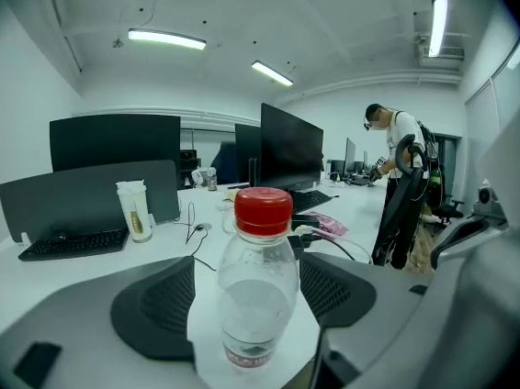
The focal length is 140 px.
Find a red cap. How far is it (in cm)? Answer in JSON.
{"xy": [264, 211], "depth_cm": 6.6}
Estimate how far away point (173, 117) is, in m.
0.57
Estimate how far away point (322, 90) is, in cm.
292.4
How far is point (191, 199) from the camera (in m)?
0.85
